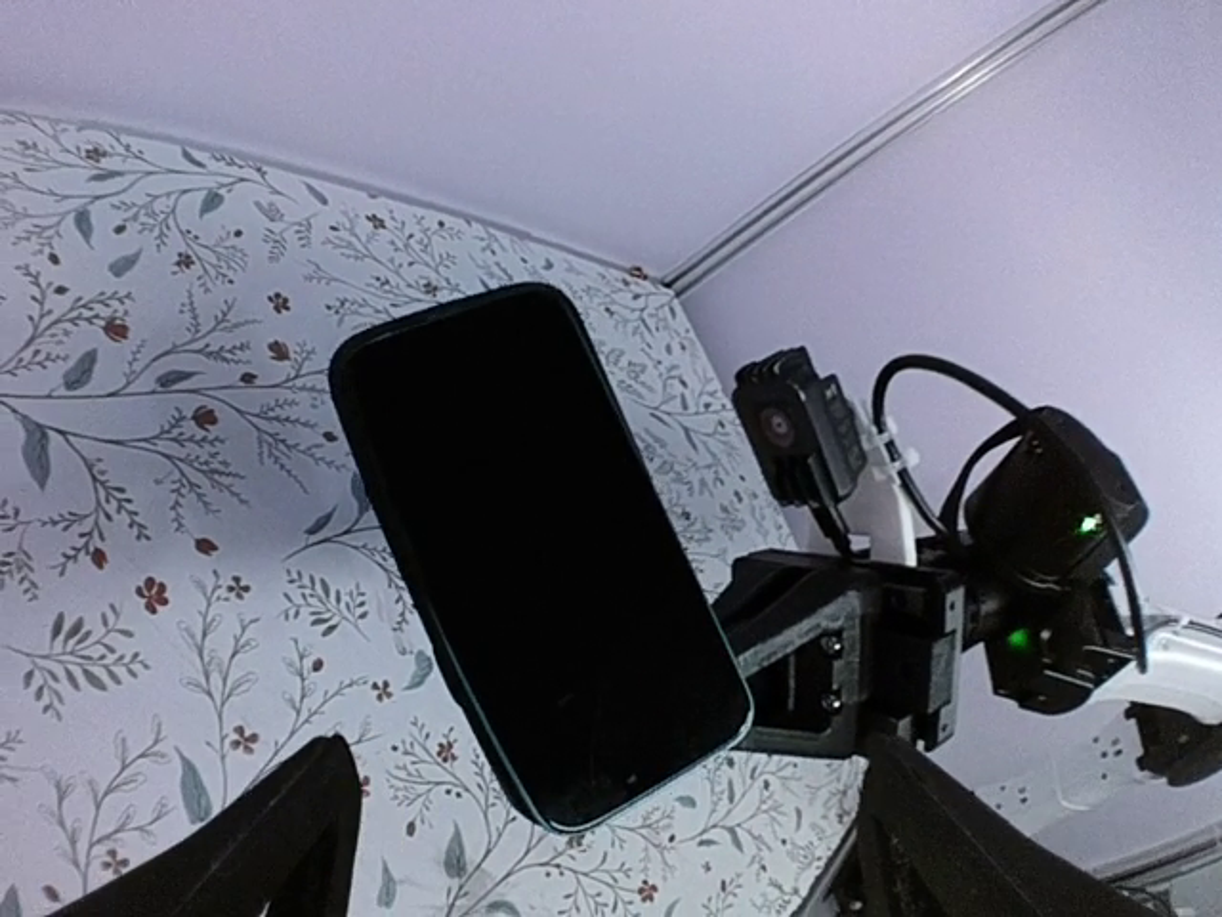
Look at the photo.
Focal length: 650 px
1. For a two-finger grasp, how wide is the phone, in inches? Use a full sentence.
For the phone, the width is 2.8 inches.
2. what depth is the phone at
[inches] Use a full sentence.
Measured from the camera, the phone is 6.5 inches away.
